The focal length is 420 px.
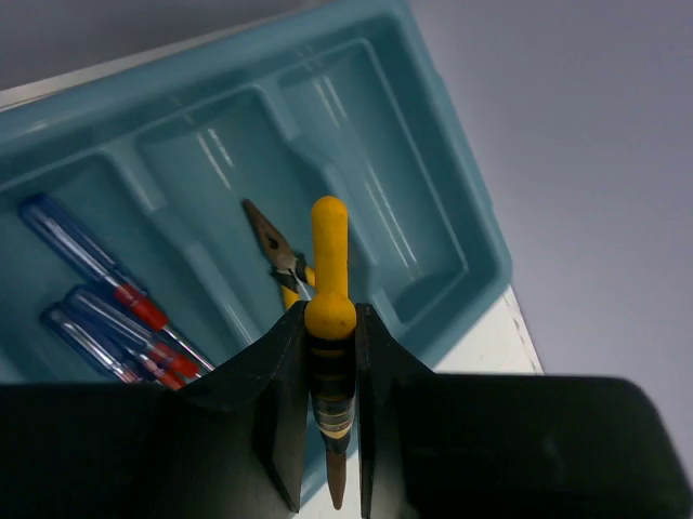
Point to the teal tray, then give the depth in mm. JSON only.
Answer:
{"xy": [466, 205], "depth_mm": 401}

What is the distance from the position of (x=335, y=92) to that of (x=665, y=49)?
0.878 feet

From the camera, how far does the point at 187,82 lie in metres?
0.254

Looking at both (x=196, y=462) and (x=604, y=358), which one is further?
(x=604, y=358)

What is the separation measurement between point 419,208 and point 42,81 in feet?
1.062

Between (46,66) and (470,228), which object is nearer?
(46,66)

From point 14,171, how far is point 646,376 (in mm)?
619

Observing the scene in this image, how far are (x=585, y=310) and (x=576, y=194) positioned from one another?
0.152 metres

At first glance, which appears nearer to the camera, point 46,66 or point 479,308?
point 46,66

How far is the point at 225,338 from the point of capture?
0.301 metres

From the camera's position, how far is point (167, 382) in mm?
305

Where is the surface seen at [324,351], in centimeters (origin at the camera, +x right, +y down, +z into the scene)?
(-0.7, 2.4, 11.9)

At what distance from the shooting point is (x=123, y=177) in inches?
10.54

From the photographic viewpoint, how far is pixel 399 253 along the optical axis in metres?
0.431

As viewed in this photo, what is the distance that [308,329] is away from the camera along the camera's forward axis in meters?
0.118

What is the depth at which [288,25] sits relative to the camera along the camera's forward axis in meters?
0.287

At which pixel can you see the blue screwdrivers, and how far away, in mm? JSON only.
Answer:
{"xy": [97, 270], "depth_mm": 286}

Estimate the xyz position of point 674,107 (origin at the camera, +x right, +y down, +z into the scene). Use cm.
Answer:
(26.6, -12.9, 34.3)

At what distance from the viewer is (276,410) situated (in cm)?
7.3
